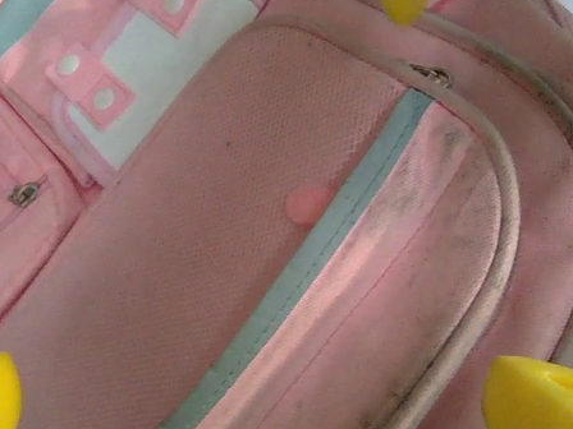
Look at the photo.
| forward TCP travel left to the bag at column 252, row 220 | 9.3 cm |
